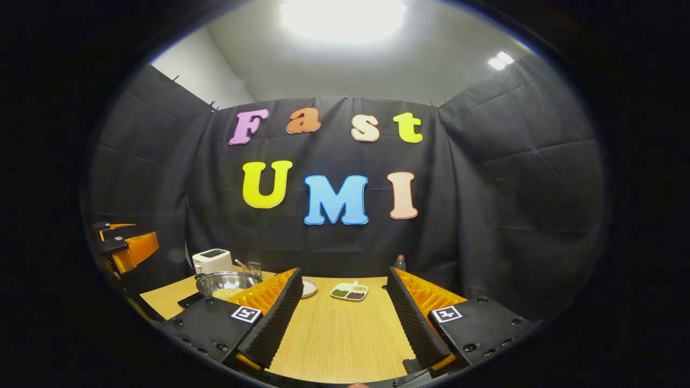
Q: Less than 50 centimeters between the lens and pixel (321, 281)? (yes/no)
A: no
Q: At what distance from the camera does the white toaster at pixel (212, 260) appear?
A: 54.2 centimeters
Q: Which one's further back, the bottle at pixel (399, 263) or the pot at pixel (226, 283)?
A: the bottle
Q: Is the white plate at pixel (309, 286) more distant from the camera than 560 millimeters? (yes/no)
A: yes
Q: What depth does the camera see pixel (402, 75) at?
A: 180.4 centimeters
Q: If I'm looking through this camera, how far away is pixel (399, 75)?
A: 182.1 centimeters
